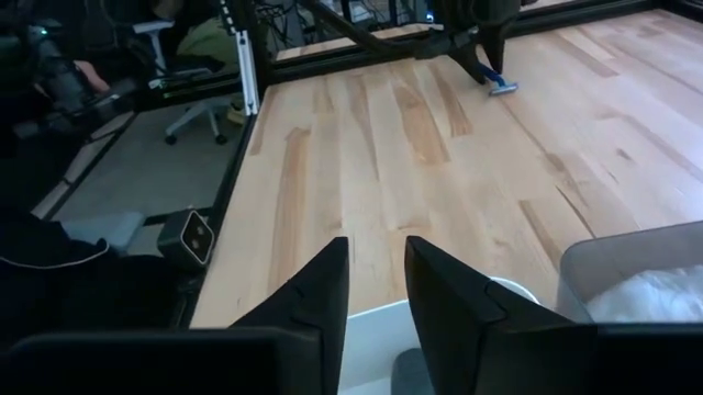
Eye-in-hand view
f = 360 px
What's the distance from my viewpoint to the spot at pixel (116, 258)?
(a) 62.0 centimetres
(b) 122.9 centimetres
(a) 62.0 centimetres
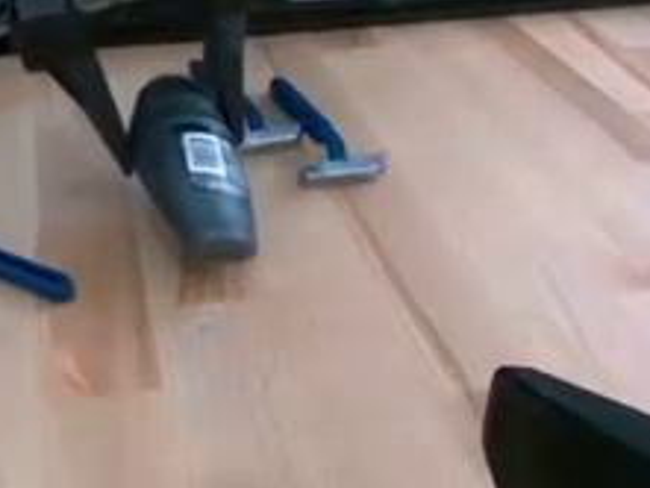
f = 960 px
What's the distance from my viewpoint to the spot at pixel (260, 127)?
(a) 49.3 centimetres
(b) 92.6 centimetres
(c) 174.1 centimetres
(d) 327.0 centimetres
(a) 49.3 centimetres
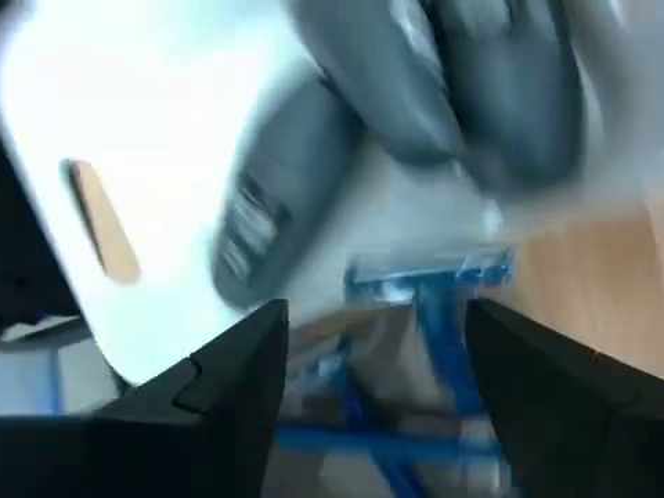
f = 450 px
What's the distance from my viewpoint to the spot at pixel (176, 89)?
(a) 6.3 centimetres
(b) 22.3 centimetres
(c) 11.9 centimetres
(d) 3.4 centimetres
(b) 22.3 centimetres
